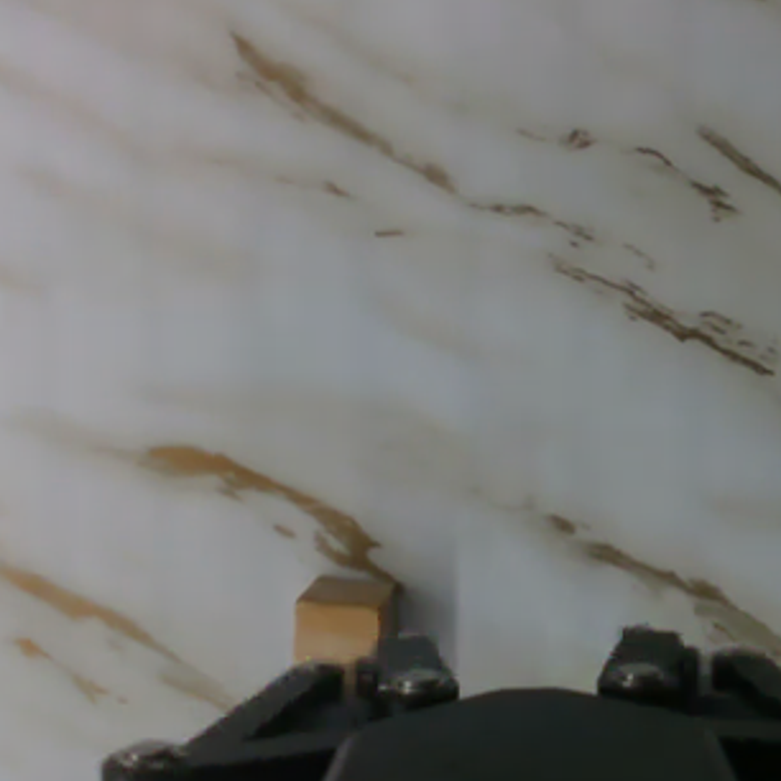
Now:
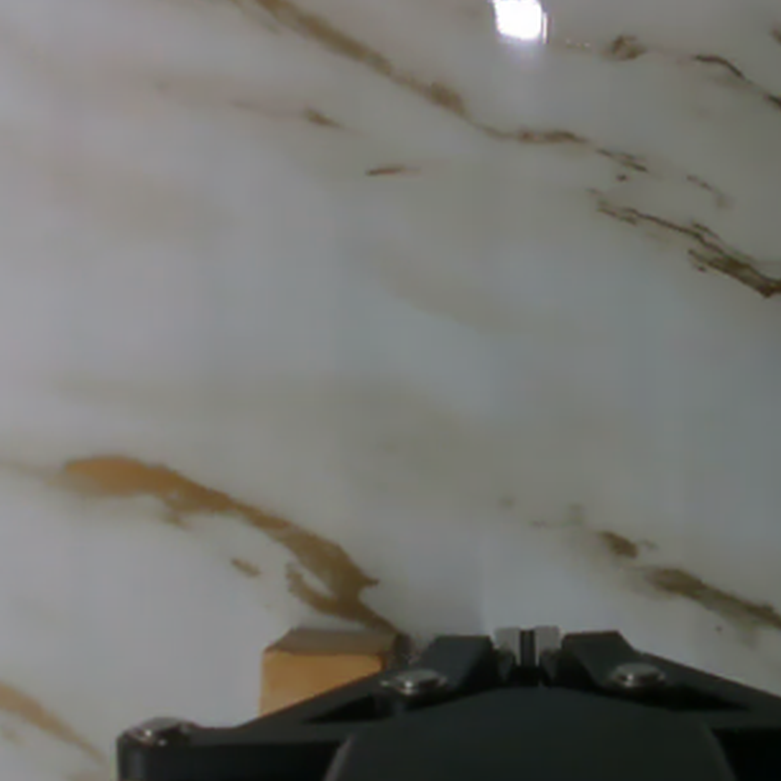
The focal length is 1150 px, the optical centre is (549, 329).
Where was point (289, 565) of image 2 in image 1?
[317, 531]
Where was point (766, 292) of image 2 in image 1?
[682, 337]
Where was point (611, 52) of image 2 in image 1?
[567, 142]
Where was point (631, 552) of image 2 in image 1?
[570, 530]
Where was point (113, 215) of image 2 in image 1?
[177, 262]
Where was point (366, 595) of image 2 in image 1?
[372, 554]
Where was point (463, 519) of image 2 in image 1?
[445, 502]
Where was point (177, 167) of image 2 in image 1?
[225, 225]
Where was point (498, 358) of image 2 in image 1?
[474, 382]
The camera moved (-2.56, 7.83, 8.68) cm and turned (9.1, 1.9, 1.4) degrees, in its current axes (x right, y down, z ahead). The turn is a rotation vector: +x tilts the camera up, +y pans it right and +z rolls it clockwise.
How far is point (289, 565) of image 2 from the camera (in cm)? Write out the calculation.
Same point in image 1: (317, 531)
Lens distortion: small
Without the rotation = (317, 531) rotated by (-9.1, -1.9, -1.4) degrees = (274, 735)
Parallax in y = 735 - 565 = 170 px
Pixels from centre = 735 - 329 = 406 px
Depth = (focal length × move down - pixels from centre × move ahead) / parallax = (1150 × 7.83 - 406 × 8.68) / 170 = (9004.5 - 3524.08) / 170 = 5480.42 / 170 = 32.2 cm
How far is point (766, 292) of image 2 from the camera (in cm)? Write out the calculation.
Same point in image 1: (682, 337)
Lens distortion: small
Without the rotation = (682, 337) rotated by (-9.1, -1.9, -1.4) degrees = (647, 518)
Parallax in y = 518 - 292 = 226 px
Pixels from centre = 518 - 329 = 189 px
Depth = (focal length × move down - pixels from centre × move ahead) / parallax = (1150 × 7.83 - 189 × 8.68) / 226 = (9004.5 - 1640.52) / 226 = 7363.98 / 226 = 32.6 cm
